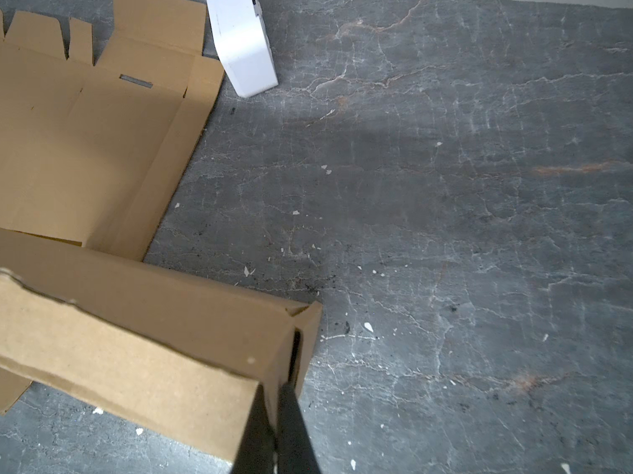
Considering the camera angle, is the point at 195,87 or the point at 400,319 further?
the point at 195,87

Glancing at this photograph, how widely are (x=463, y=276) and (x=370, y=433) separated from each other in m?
0.15

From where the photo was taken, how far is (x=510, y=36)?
12.10 inches

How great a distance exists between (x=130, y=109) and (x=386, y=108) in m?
0.31

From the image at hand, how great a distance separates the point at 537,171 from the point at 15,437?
583 mm

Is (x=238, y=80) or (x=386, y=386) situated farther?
(x=238, y=80)

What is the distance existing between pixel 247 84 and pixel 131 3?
0.22 metres

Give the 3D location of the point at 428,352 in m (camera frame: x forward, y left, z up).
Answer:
(0.256, -0.093, -0.092)

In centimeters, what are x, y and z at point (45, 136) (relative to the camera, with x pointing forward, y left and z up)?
(33.9, 37.4, 13.1)

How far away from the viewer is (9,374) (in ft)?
0.86

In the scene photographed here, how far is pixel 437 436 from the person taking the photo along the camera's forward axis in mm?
244

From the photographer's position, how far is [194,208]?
0.30 metres

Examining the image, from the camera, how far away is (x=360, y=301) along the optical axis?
10.56 inches

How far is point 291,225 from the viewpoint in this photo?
287mm

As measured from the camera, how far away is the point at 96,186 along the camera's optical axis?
316mm

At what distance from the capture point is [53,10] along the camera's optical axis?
15.22 inches

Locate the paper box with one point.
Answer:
[89, 331]

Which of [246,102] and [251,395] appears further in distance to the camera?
[246,102]
